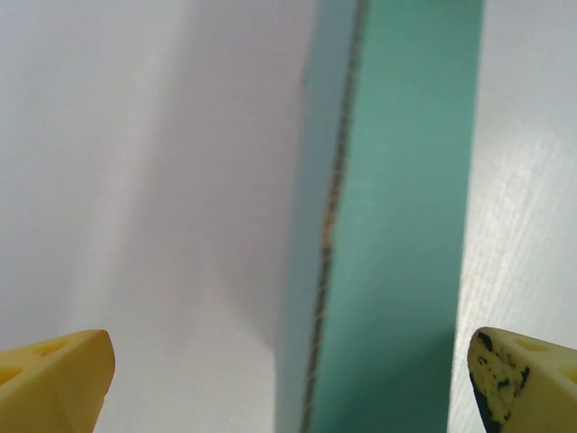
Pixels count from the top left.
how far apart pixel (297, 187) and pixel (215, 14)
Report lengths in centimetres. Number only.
11.0
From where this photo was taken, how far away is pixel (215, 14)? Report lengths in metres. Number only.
0.200
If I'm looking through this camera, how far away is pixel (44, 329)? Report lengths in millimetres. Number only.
201
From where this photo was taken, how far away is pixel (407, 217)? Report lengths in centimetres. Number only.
8.6
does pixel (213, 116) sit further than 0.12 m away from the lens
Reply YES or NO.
YES
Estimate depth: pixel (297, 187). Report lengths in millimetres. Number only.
195
